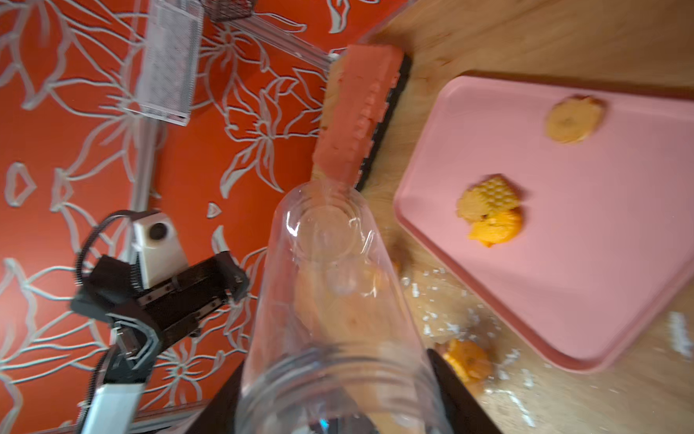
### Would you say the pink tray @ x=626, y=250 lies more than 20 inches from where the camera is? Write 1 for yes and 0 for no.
0

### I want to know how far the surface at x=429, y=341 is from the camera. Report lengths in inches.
14.9 inches

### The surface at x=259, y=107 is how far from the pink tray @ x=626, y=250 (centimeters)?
78.5 centimeters

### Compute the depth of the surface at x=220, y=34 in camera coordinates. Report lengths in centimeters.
67.7 centimeters

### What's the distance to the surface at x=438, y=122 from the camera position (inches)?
16.0 inches

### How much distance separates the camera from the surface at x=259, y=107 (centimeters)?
75.2 centimeters

